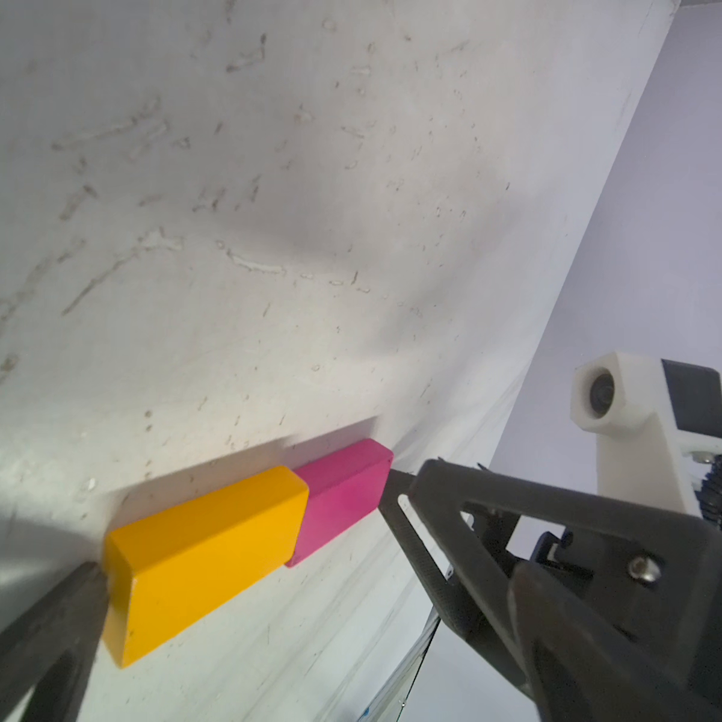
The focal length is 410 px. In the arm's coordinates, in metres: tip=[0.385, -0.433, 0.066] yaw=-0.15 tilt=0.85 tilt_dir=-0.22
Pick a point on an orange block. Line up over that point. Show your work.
Orange block: at (207, 556)
Going straight down, the gripper lands at: (234, 514)
Error right in the picture ~ -0.011 m
Error up in the picture ~ -0.004 m
Picture right, in the arm's axes = (cos(yaw), sin(yaw)) = (cos(-0.15), sin(-0.15)) = (0.989, -0.149)
Picture up, in the arm's axes = (-sin(yaw), cos(yaw)) = (0.149, 0.989)
Move = error right * picture right + error up * picture up = -0.011 * (0.989, -0.149) + (-0.004) * (0.149, 0.989) = (-0.011, -0.002) m
Goal = tip + move = (0.385, -0.433) + (-0.011, -0.002) = (0.374, -0.435) m
Length of the move = sqrt((-0.011)**2 + (-0.002)**2) = 0.011 m
Lined up to begin with (within 0.02 m)? 0.011 < 0.02, so yes
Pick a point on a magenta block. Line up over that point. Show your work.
Magenta block: at (341, 493)
Going straight down, the gripper lands at: (234, 514)
Error right in the picture ~ 0.047 m
Error up in the picture ~ -0.028 m (measured parallel to the ground, though from here the point appears above the landing spot)
Picture right, in the arm's axes = (cos(yaw), sin(yaw)) = (cos(-0.15), sin(-0.15)) = (0.989, -0.149)
Picture up, in the arm's axes = (-sin(yaw), cos(yaw)) = (0.149, 0.989)
Move = error right * picture right + error up * picture up = 0.047 * (0.989, -0.149) + (-0.028) * (0.149, 0.989) = (0.042, -0.035) m
Goal = tip + move = (0.385, -0.433) + (0.042, -0.035) = (0.427, -0.468) m
Length of the move = sqrt(0.042**2 + (-0.035)**2) = 0.055 m
Lined up to begin with (within 0.02 m)? 0.055 >= 0.02, so no
